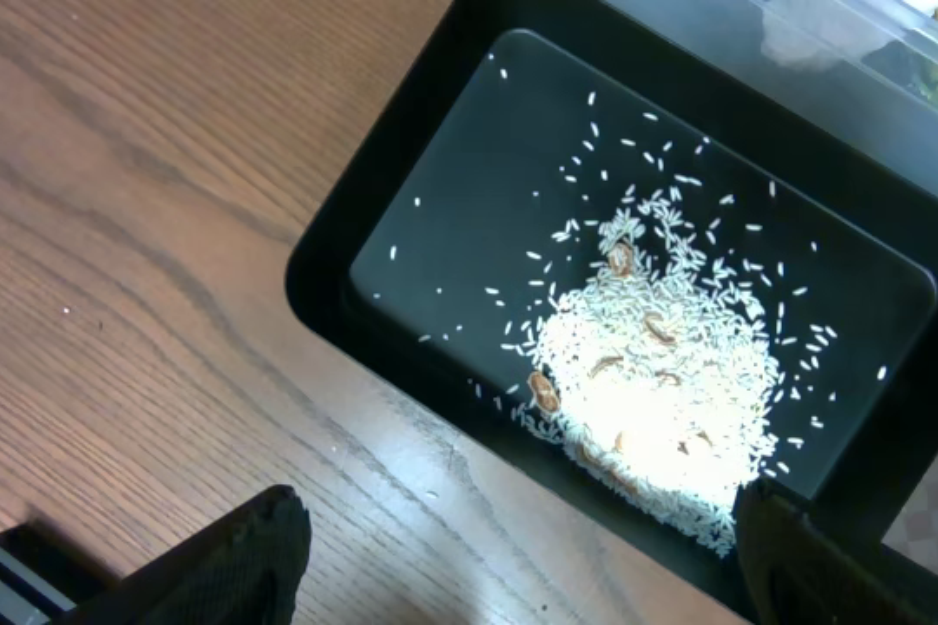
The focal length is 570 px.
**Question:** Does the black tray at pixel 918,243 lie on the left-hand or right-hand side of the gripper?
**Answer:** I'm going with right.

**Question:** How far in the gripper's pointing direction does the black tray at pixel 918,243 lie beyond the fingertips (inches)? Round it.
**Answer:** That'd be 7 inches.

